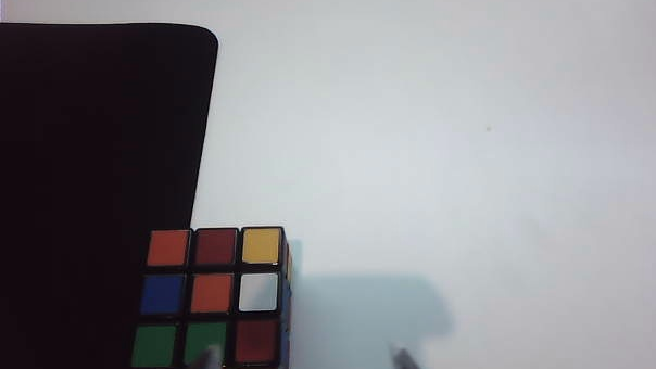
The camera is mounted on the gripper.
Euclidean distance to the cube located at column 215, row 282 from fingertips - 4.7 in.
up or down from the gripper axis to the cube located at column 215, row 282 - Down.
